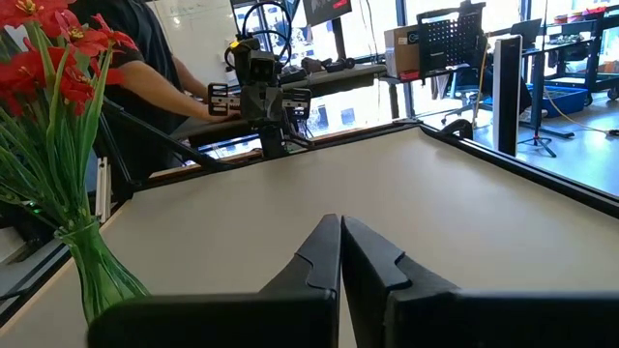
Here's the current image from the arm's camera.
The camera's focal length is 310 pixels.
(1) At what distance from the camera does point <479, 192> appear in cm? Just the number.
Solution: 45.9
(2) At what distance from the camera does point <564, 290> appear in cm? Just the number.
Solution: 27.9
(3) At what distance from the camera does point <474, 71> appear in cm? Just the number.
Solution: 260.6
(4) At what distance from the camera does point <374, 24> appear in cm? Just the number.
Solution: 357.6
(5) At what distance from the camera does point <426, 123> appear in cm? Just the number.
Solution: 79.2
(6) At what distance from the camera does point <554, 282> appear in cm? Just the number.
Solution: 28.9
(7) What distance separates point <384, 212> from the camera in cm? Just the number.
Solution: 45.9
(8) Estimate, in the real 3D scene, the distance from point <479, 192> to point <384, 212>. [cm] Just the number.
Solution: 14.3
